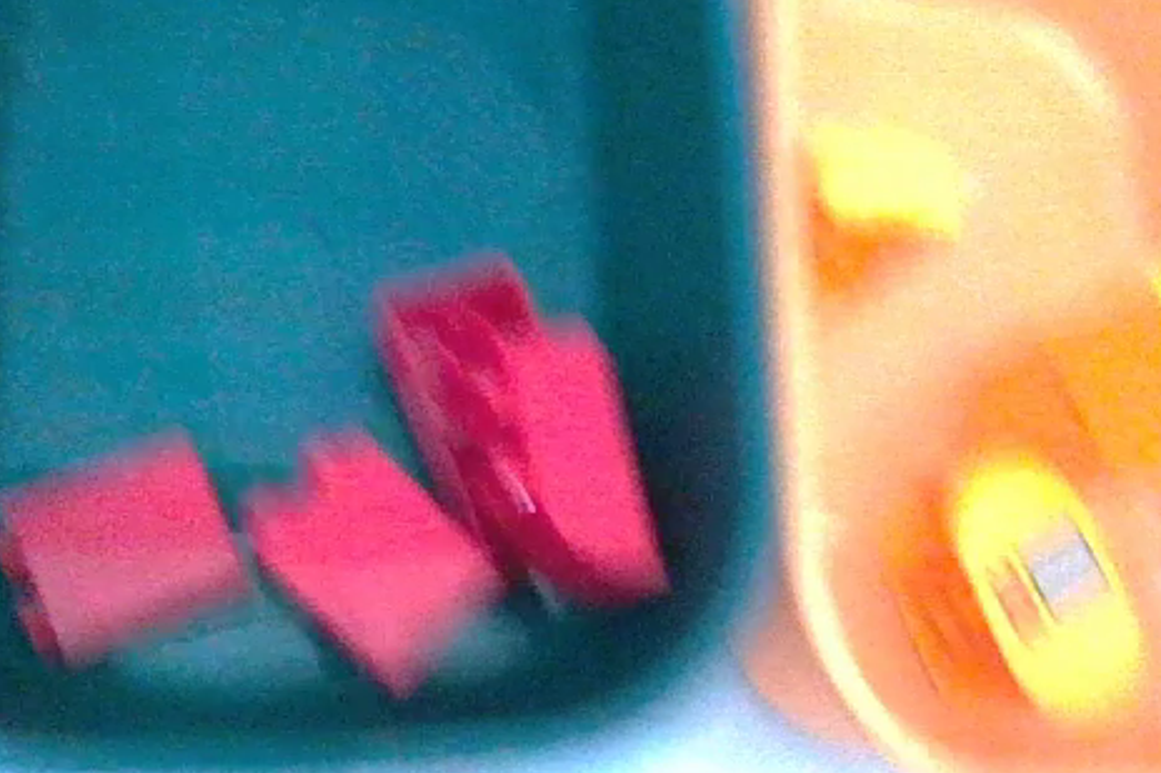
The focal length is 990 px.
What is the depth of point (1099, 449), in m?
0.228
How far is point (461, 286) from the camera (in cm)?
21.8
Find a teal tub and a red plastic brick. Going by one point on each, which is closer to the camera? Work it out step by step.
Teal tub: at (103, 163), depth ≈ 22.8 cm
Red plastic brick: at (116, 549), depth ≈ 19.7 cm
Comparison: 19.7 < 22.8
Closer to the camera: red plastic brick
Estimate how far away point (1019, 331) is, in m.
0.282
